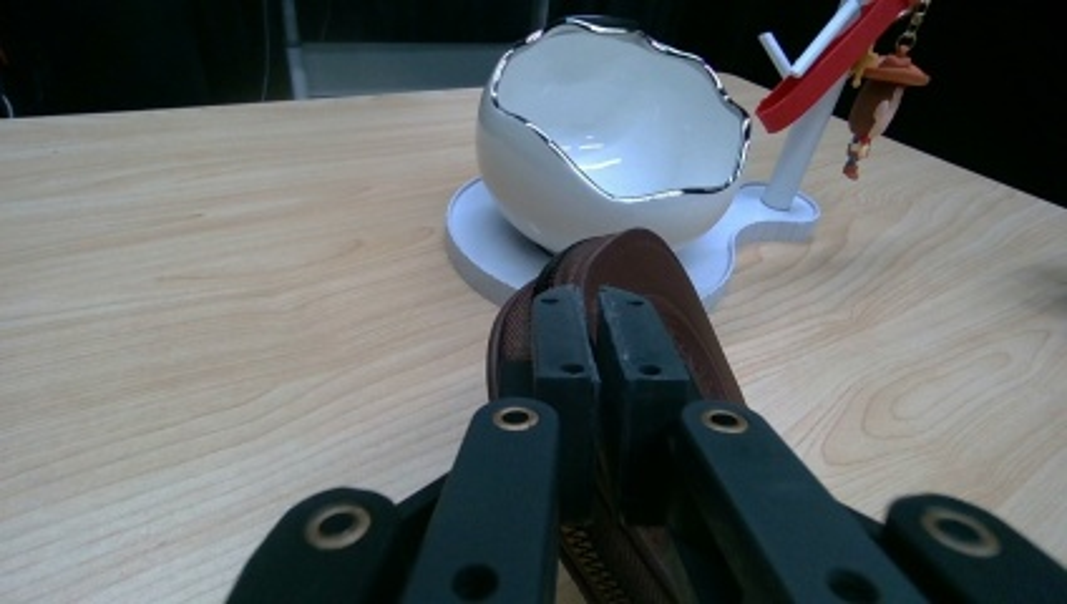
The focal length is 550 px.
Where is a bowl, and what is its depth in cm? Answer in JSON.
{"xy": [612, 137], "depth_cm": 32.6}
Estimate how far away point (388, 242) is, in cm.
31.0
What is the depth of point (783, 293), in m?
0.313
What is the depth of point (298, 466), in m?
0.193
